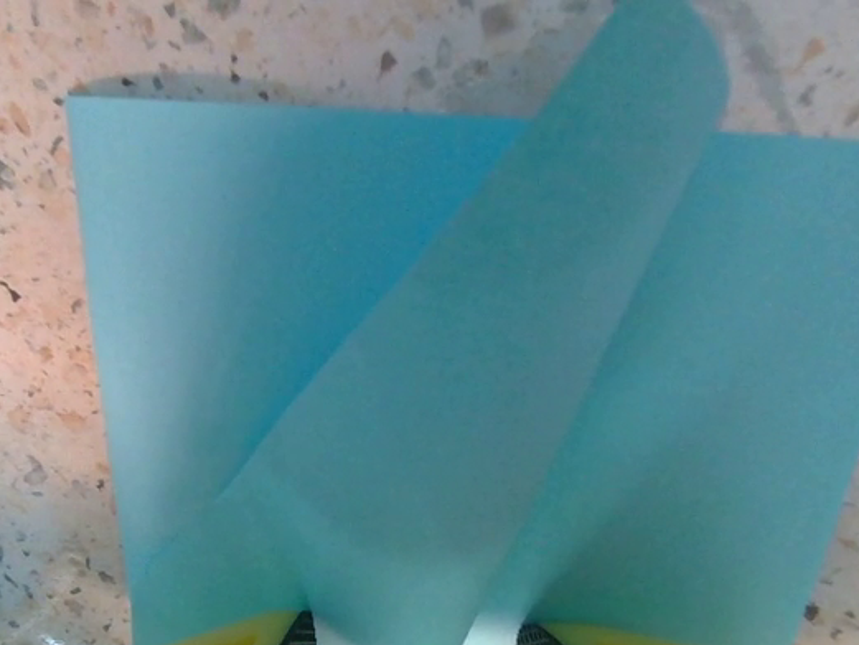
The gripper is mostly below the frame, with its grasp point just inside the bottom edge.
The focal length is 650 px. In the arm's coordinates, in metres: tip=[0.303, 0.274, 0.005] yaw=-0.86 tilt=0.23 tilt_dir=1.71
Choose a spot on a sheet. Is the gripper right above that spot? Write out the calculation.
Sheet: pixel (432, 363)
Going straight down, the gripper lands at: (427, 641)
Error right in the image ≈ 0.001 m
Error up in the image ≈ 0.043 m
Image right, in the arm's axes = (cos(yaw), sin(yaw)) = (cos(-0.86), sin(-0.86)) = (0.652, -0.758)
Image up, in the arm's axes = (-sin(yaw), cos(yaw)) = (0.758, 0.652)
Move = error right * image right + error up * image up = 0.001 * (0.652, -0.758) + 0.043 * (0.758, 0.652) = (0.033, 0.027) m
Target = tip + move = (0.303, 0.274) + (0.033, 0.027) = (0.336, 0.301) m
Length of the move = sqrt(0.033^2 + 0.027^2) = 0.043 m
Lined up (within 0.02 m)? 0.043 >= 0.02, so no
